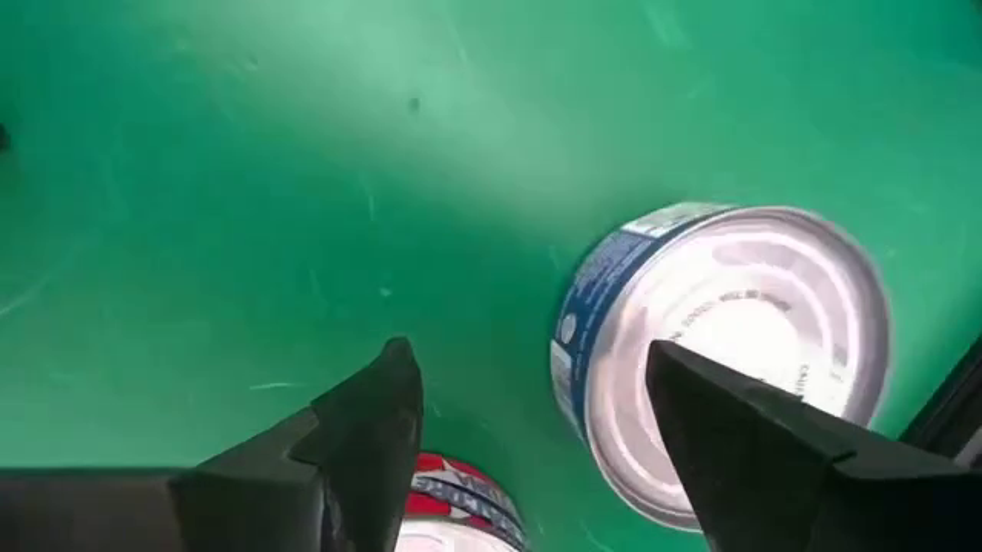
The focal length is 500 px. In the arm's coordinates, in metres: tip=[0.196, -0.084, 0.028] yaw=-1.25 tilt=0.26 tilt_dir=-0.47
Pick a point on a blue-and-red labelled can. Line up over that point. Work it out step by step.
Blue-and-red labelled can: at (744, 282)
Spot straight below the gripper: (509, 321)
Offset right in the image ≈ 0.052 m
Offset up in the image ≈ 0.016 m
Image right, in the arm's axes = (cos(yaw), sin(yaw)) = (cos(-1.25), sin(-1.25)) = (0.315, -0.949)
Image up, in the arm's axes = (-sin(yaw), cos(yaw)) = (0.949, 0.315)
Move = offset right · image right + offset up · image up = 0.052 · (0.315, -0.949) + 0.016 · (0.949, 0.315) = (0.032, -0.044) m
Target = tip + move = (0.196, -0.084) + (0.032, -0.044) = (0.228, -0.128) m
Distance to move = √(0.032² + (-0.044)²) = 0.054 m
Lined up already (within 0.02 m)? 0.054 ≥ 0.02, so no
